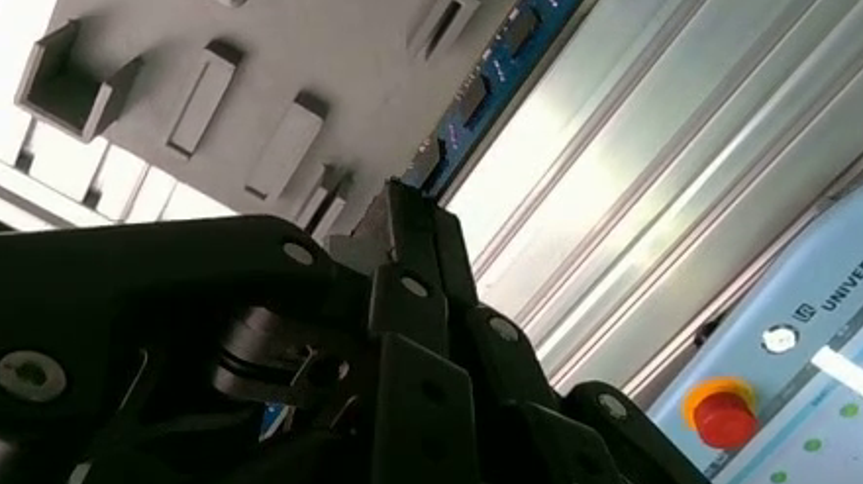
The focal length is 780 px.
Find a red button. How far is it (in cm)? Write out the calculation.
Pixel: (726, 424)
Endpoints: (710, 395), (739, 446)
Size in pixels = √((739 − 710)² + (446 − 395)²) = 59 px
Physical size ≈ 3.0 cm
Distance from the camera = focal length × physical size / size in pixels = 780 × 3.0 / 59 = 39.7 cm
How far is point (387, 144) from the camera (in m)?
0.380
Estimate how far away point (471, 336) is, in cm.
12.1
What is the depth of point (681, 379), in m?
0.407
